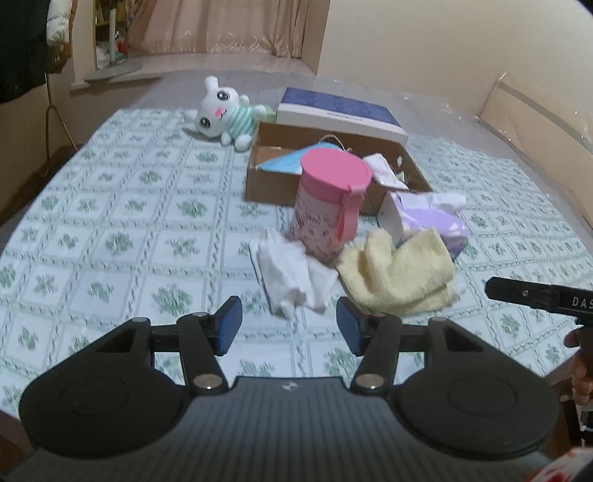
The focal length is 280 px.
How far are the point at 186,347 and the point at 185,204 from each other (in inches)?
15.39

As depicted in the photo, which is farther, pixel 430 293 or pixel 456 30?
pixel 456 30

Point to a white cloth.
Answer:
[292, 274]

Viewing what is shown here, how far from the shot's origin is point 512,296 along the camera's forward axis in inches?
6.34

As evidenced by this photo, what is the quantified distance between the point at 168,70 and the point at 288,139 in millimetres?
1145

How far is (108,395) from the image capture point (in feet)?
0.153

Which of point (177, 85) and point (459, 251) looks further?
point (177, 85)

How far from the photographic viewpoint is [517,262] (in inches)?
17.32

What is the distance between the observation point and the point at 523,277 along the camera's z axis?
16.13 inches

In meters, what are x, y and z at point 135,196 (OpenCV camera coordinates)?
(-0.268, -0.065, 0.427)

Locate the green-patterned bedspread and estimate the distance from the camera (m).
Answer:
(111, 222), 0.374 m

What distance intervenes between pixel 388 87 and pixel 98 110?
68.19 inches

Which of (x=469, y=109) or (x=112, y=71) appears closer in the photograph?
(x=112, y=71)

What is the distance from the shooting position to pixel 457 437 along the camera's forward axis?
35 mm

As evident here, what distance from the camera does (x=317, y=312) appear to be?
0.328 meters

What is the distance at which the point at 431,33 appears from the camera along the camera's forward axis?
1126mm

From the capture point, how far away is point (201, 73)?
1.098 metres

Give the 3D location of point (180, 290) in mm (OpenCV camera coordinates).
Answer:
(-134, 69, 317)

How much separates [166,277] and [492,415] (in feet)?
1.157
